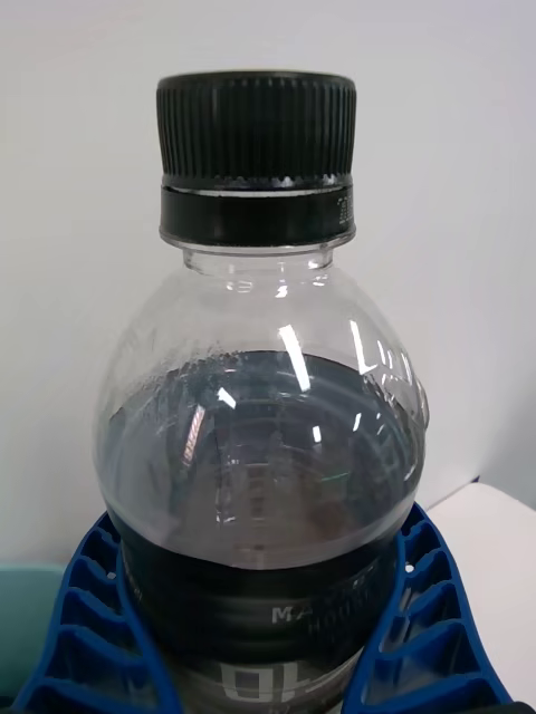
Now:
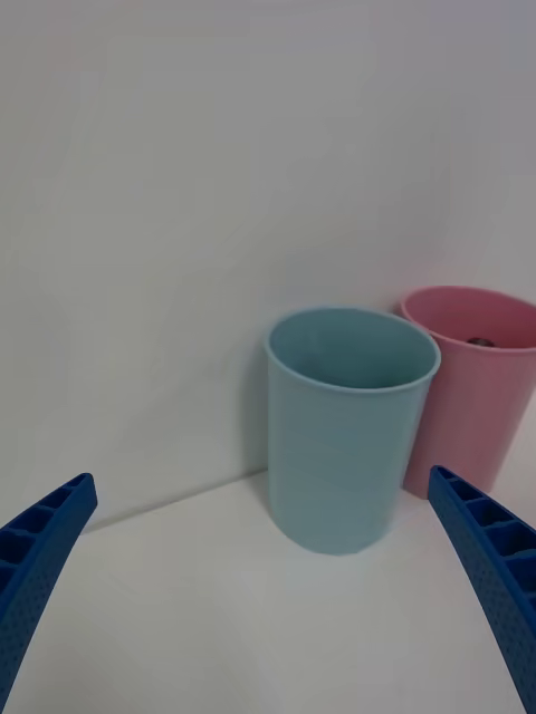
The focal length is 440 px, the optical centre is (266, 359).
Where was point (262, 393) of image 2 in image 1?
out of view
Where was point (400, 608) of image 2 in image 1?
out of view
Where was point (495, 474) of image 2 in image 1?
out of view
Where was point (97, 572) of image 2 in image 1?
out of view
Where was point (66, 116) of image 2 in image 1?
out of view
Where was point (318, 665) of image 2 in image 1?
out of view
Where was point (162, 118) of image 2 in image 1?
out of view
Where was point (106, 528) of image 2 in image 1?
out of view
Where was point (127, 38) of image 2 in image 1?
out of view
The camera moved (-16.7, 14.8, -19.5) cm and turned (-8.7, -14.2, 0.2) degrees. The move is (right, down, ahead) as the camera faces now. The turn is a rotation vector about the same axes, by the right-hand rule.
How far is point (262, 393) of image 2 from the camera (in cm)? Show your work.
Same point in image 1: out of view, so can't triangulate
Estimated depth ≈ 48.9 cm
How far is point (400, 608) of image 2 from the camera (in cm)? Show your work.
Same point in image 1: out of view, so can't triangulate
Estimated depth ≈ 39.3 cm
